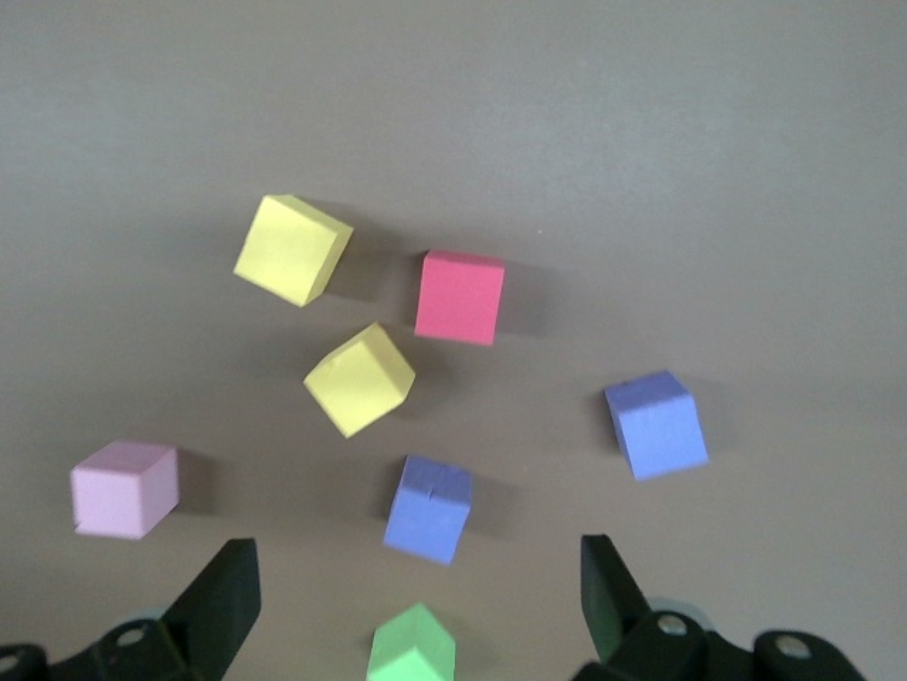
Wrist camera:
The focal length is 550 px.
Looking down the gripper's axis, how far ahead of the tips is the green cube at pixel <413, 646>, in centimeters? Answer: ~31.6 centimeters.
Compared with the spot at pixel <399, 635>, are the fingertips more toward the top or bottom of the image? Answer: Top.
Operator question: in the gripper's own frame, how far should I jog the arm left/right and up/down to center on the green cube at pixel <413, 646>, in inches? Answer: Left by 1.1 inches, then down by 10.3 inches.
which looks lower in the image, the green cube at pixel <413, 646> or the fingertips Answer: The green cube at pixel <413, 646>.
